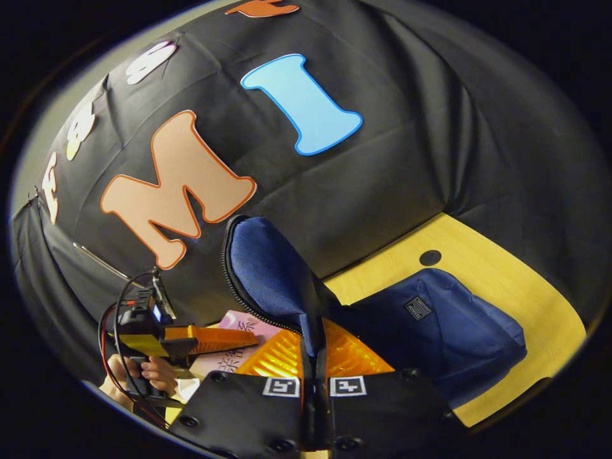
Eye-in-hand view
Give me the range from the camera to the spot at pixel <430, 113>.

13.3 inches

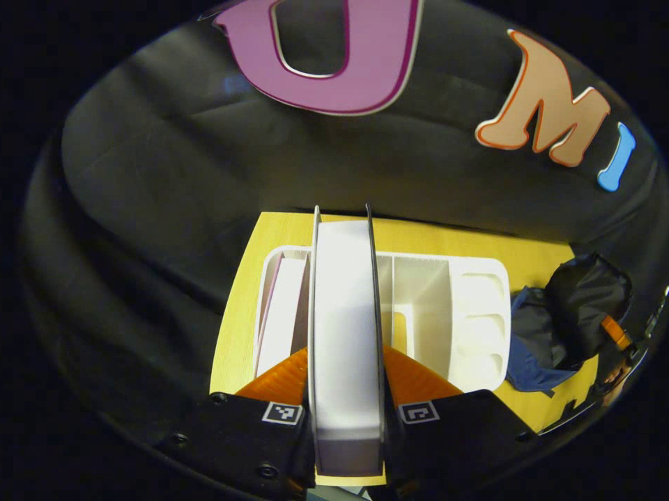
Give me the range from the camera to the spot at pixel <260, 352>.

6.8 inches

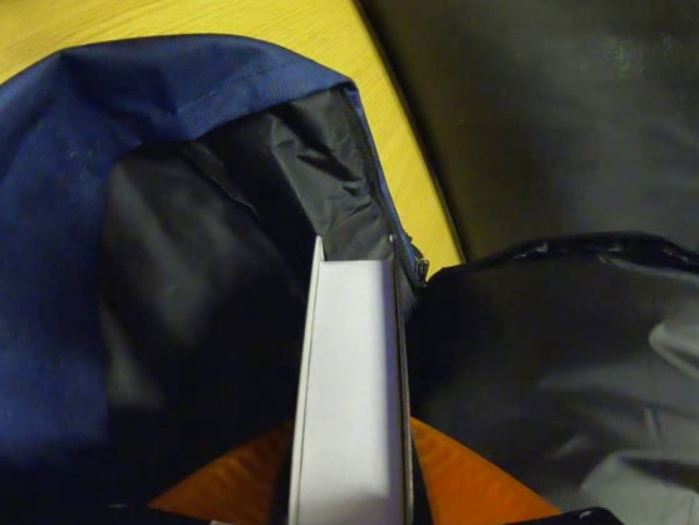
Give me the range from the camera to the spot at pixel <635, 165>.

11.3 inches

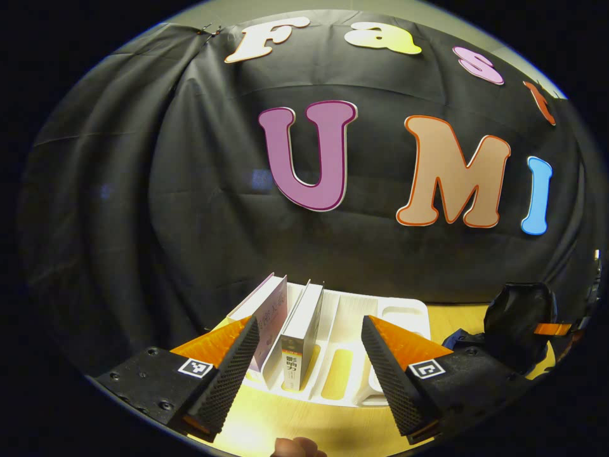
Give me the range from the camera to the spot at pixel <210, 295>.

24.7 inches

